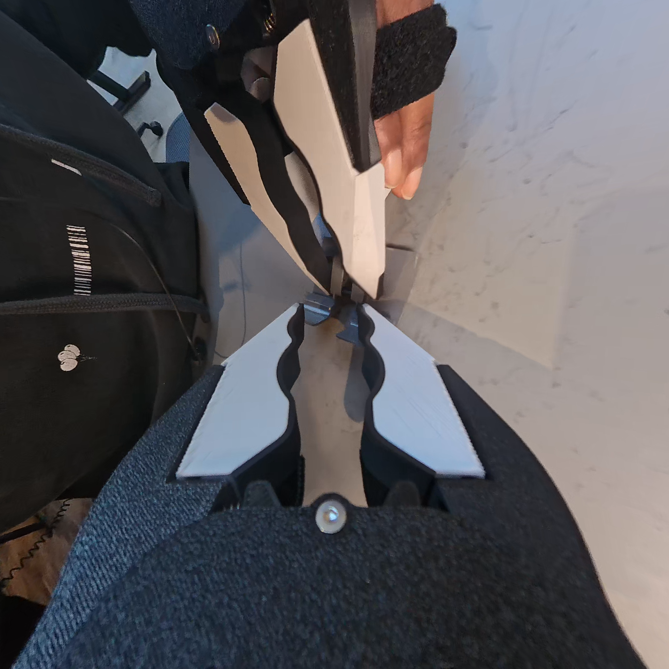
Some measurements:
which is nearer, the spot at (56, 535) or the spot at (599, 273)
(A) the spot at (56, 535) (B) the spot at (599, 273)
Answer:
(B) the spot at (599, 273)
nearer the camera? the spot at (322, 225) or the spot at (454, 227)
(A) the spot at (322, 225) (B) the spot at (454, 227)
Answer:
(B) the spot at (454, 227)
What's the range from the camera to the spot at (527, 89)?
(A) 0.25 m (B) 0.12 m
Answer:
(B) 0.12 m
